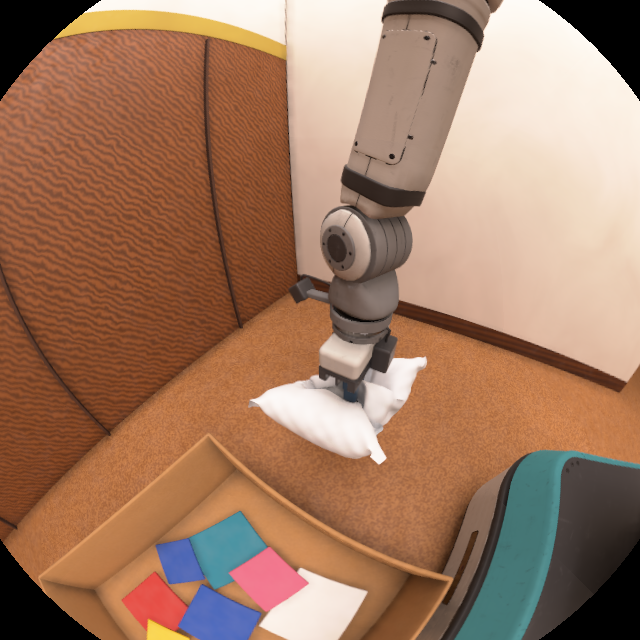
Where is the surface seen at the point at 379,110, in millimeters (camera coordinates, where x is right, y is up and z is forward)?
(40, 142, 109)

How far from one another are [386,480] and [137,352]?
2.434 feet

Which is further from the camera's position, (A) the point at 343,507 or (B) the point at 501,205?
(B) the point at 501,205

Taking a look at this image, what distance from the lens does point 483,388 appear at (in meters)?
0.597

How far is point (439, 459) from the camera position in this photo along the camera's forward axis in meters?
0.443

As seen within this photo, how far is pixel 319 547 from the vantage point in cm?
29.8

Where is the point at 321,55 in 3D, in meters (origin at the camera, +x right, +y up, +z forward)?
(0.006, 1.008, 0.474)

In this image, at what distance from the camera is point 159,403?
0.584 meters

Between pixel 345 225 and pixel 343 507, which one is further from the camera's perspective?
pixel 343 507

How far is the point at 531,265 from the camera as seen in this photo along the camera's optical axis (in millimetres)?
539

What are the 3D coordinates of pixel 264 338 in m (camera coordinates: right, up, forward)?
(-0.205, -0.068, 0.845)

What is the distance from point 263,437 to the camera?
20.60 inches

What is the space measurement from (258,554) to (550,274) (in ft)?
3.615

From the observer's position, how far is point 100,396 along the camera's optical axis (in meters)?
0.435

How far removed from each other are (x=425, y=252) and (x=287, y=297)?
0.642 meters

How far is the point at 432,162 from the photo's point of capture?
12.6 centimetres

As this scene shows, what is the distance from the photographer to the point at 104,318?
0.426 m

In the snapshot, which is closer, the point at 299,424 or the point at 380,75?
the point at 380,75

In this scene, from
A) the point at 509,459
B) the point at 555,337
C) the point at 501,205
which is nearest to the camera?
the point at 509,459

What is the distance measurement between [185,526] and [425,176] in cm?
68.1

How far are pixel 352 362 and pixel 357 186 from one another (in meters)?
0.159

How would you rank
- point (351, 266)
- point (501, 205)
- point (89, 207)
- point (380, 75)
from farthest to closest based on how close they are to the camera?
point (501, 205) → point (89, 207) → point (351, 266) → point (380, 75)

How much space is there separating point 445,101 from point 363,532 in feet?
2.014
